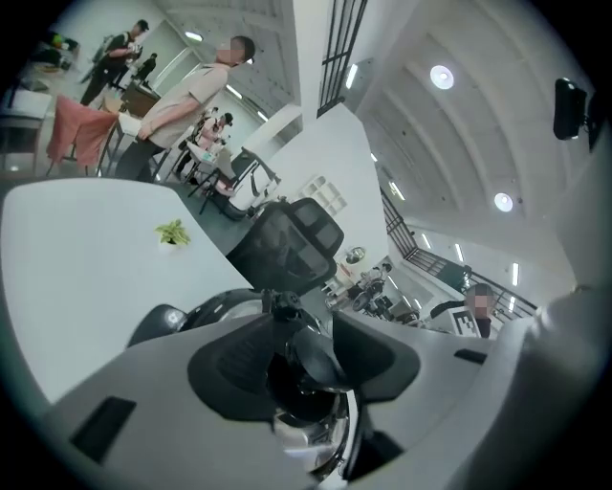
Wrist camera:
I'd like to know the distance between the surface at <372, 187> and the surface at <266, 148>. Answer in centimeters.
373.1 centimeters

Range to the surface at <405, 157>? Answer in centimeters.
536.6 centimeters

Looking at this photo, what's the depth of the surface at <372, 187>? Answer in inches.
148.6 inches

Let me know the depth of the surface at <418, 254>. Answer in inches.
221.2 inches

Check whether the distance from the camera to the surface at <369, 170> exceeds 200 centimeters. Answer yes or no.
yes

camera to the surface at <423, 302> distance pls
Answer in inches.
153.6 inches

